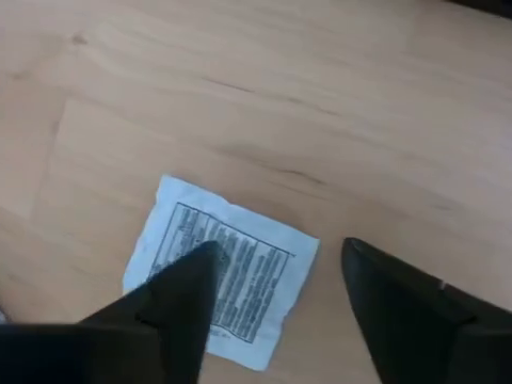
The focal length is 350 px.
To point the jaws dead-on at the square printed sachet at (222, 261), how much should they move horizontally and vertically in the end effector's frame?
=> 1.8 cm left, 0.1 cm down
